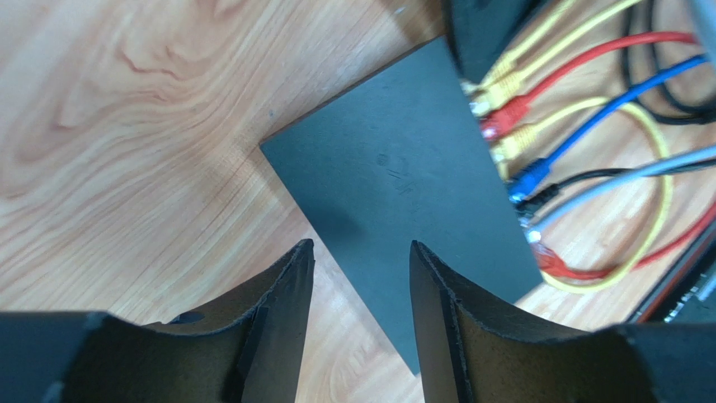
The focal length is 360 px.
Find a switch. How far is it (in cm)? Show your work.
Location: (403, 193)
Opposite edges: (336, 261), (492, 161)
Span in the image = √((492 − 336)² + (261 − 161)²) = 185 px
Physical span ≈ 9.7 cm
Depth = focal length × physical span / span in the image = 360 × 9.7 / 185 = 18.9 cm
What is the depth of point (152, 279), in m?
0.182
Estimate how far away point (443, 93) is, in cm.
17.5
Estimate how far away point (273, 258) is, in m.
0.197
